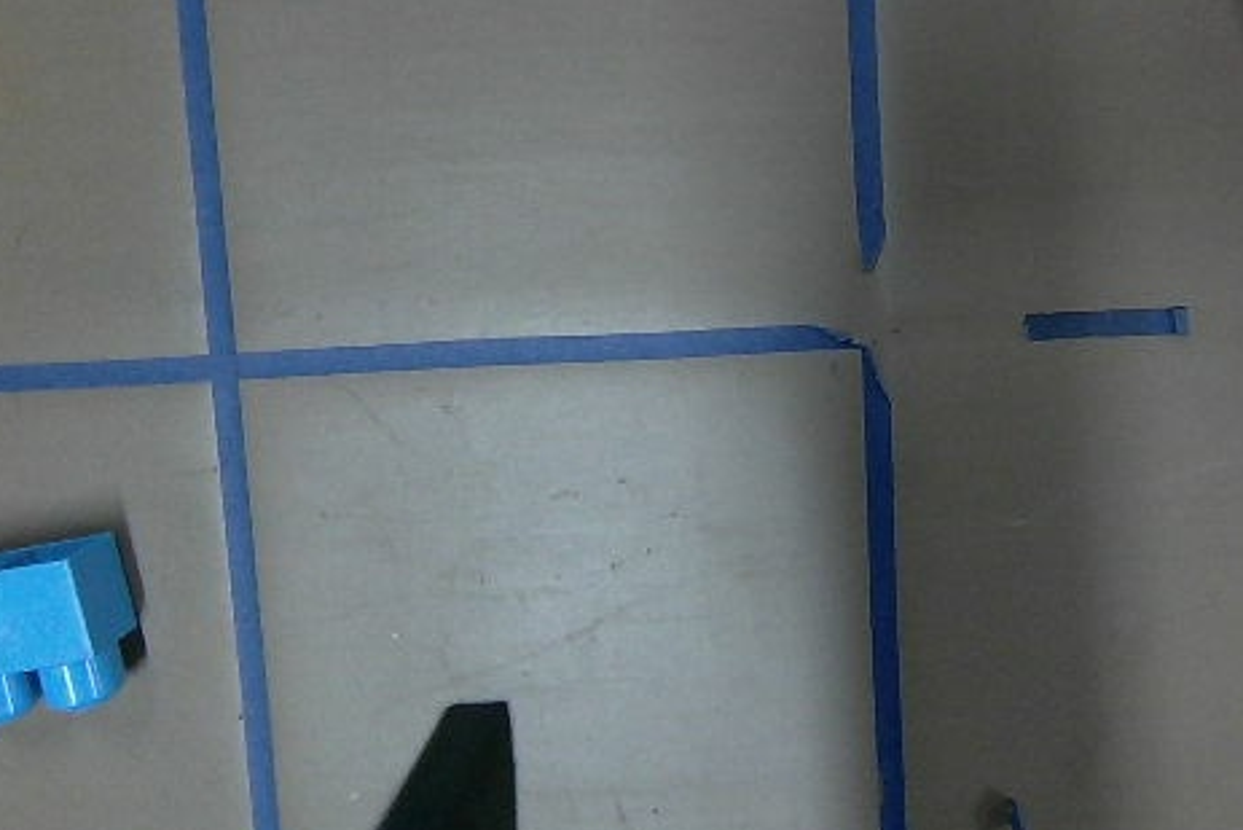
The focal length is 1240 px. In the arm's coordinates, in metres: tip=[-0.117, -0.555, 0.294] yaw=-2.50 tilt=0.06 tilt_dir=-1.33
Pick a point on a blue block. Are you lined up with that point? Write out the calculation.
Blue block: pixel (36, 619)
Where the gripper would land: (827, 378)
Offset right in the picture ~ -0.280 m
Offset up in the picture ~ -0.076 m
Picture right, in the arm's axes = (cos(yaw), sin(yaw)) = (cos(-2.50), sin(-2.50)) = (-0.801, -0.598)
Picture up, in the arm's axes = (-sin(yaw), cos(yaw)) = (0.598, -0.801)
Move = offset right * picture right + offset up * picture up = -0.280 * (-0.801, -0.598) + (-0.076) * (0.598, -0.801) = (0.179, 0.228) m
New position = tip + move = (-0.117, -0.555) + (0.179, 0.228) = (0.062, -0.327) m
Length of the move = sqrt(0.179**2 + 0.228**2) = 0.290 m
Lined up (within 0.02 m)? 0.290 >= 0.02, so no
